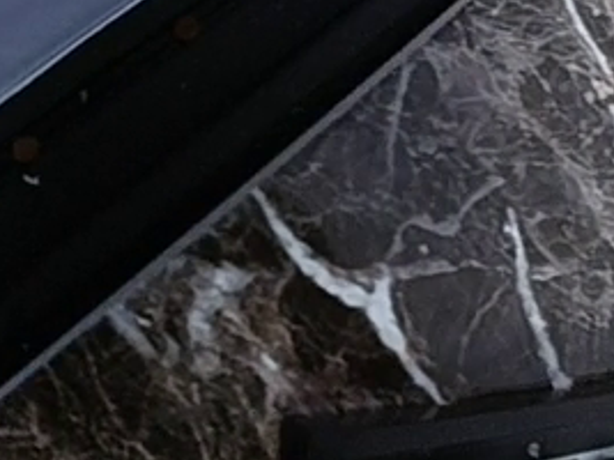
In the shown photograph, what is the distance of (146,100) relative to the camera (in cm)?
17.1

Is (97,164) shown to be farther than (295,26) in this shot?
No

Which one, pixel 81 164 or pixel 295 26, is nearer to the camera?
pixel 81 164

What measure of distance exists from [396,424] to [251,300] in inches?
1.70

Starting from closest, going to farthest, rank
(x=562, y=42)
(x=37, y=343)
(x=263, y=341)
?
(x=37, y=343) < (x=263, y=341) < (x=562, y=42)

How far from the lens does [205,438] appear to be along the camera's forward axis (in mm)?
170

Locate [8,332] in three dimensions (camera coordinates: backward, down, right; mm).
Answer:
(-154, 22, -61)

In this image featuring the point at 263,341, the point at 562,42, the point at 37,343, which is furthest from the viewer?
the point at 562,42

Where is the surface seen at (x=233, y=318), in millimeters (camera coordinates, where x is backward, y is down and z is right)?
(-174, 20, -16)

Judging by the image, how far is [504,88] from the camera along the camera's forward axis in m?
0.210

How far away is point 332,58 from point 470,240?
5.8cm

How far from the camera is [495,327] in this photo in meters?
0.205

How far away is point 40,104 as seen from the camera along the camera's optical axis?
0.539 feet

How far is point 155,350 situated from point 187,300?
0.51 inches

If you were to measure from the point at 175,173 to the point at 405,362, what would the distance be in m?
0.073

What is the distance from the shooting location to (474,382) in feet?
0.660

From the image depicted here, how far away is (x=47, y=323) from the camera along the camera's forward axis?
15.8 centimetres

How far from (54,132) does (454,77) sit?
10.3 centimetres

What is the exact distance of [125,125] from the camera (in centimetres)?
16.9

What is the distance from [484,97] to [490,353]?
0.219 ft

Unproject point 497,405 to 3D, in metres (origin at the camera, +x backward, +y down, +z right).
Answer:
(-0.193, 0.044, 0.049)

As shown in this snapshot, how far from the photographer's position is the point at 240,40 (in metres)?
0.181
